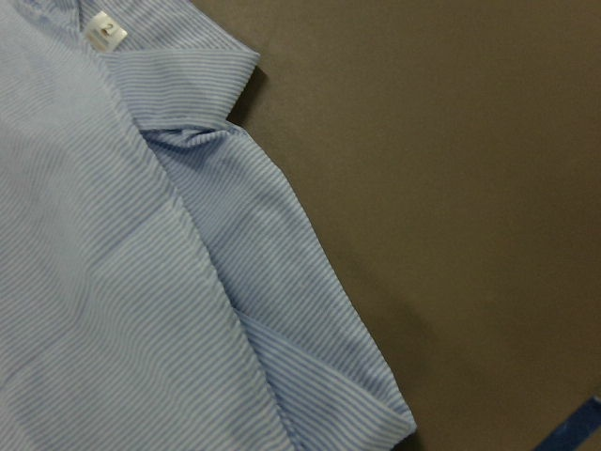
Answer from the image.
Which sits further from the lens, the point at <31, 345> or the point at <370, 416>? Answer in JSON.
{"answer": "point at <31, 345>"}
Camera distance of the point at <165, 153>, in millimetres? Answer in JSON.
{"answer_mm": 224}
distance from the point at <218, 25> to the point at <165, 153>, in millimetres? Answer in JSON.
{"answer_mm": 79}
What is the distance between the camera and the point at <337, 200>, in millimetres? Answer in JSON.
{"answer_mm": 210}
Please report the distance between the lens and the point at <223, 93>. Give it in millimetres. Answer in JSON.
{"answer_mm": 224}
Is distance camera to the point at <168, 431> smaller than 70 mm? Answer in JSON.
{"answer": false}
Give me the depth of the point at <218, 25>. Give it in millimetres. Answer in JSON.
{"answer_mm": 241}
